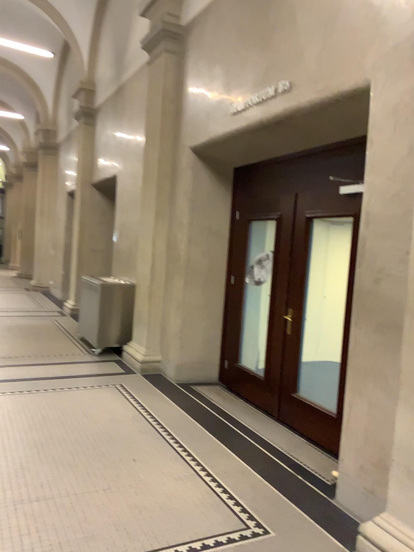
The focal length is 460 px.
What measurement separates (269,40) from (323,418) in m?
3.27

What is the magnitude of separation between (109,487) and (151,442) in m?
0.74

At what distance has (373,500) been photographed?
276cm

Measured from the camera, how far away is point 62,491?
9.44 ft

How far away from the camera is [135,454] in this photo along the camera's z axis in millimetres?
3441

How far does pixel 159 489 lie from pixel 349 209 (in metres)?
2.54

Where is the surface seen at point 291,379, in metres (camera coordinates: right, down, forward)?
(0.81, 1.04, 4.36)

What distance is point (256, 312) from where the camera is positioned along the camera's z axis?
493cm

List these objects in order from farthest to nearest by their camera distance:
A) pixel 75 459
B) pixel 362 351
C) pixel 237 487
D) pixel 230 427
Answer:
pixel 230 427 > pixel 75 459 > pixel 237 487 > pixel 362 351

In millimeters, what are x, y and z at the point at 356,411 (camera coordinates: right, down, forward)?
(929, 881, 2857)

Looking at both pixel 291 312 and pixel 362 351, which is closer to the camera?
pixel 362 351

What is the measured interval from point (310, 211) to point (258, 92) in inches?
45.2

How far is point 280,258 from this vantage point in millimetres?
4504

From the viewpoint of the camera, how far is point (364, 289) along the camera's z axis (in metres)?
2.87

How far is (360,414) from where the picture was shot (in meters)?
2.83

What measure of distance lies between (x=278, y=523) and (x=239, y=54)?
3.94m

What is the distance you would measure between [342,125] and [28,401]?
12.1 ft

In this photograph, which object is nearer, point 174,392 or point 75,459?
point 75,459

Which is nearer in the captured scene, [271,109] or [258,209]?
[271,109]

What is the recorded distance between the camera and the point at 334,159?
394 centimetres

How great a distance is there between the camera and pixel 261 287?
4891 mm

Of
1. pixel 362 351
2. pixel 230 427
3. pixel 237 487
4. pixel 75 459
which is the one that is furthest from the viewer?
pixel 230 427

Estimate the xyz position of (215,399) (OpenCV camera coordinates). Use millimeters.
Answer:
(100, 1362, 4859)
